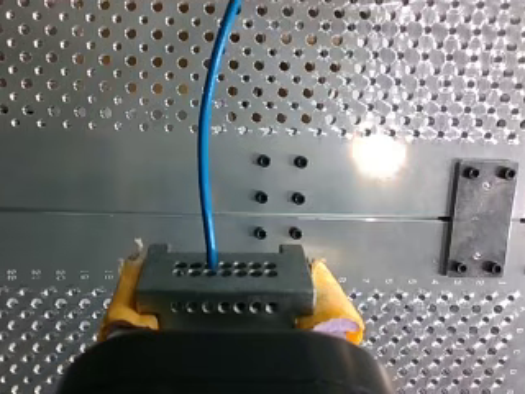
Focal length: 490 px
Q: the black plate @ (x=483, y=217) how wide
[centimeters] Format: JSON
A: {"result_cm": 5.0}
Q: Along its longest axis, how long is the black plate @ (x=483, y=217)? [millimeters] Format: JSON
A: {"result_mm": 97}
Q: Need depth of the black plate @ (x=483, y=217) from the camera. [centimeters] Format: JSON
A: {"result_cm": 41.4}
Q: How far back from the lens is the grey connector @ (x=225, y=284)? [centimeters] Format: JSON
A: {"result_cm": 11.3}
